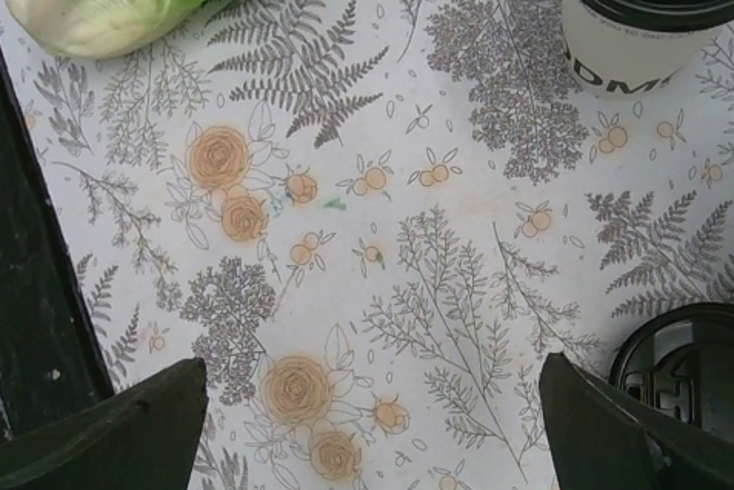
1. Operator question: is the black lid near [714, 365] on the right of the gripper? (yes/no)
Yes.
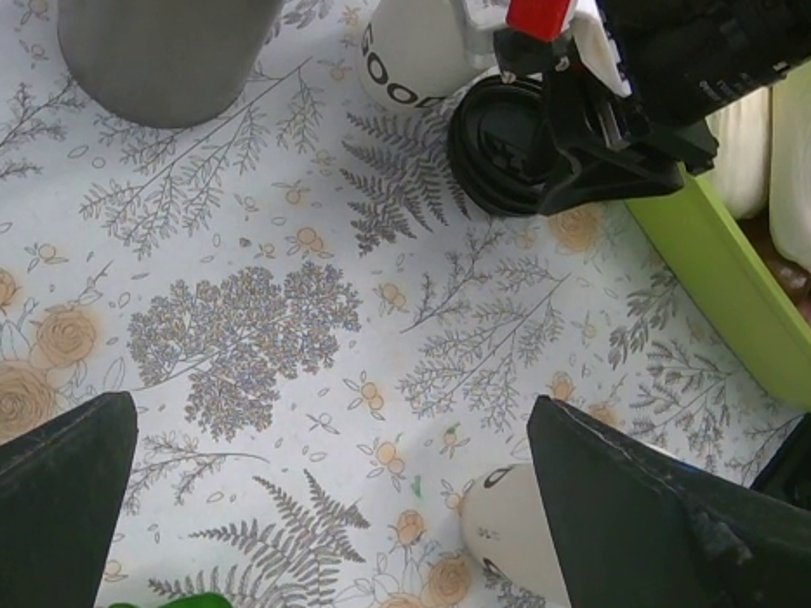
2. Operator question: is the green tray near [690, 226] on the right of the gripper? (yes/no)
Yes.
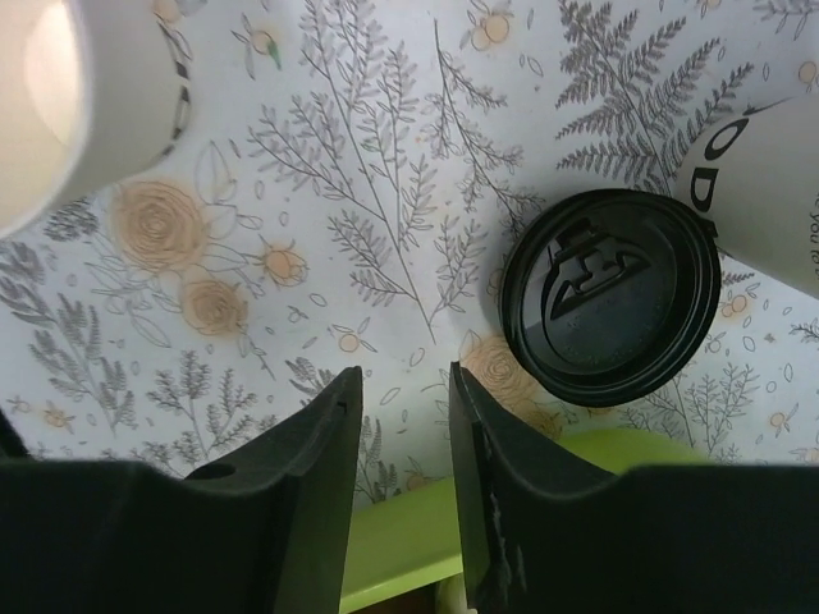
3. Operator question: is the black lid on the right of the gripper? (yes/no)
Yes.
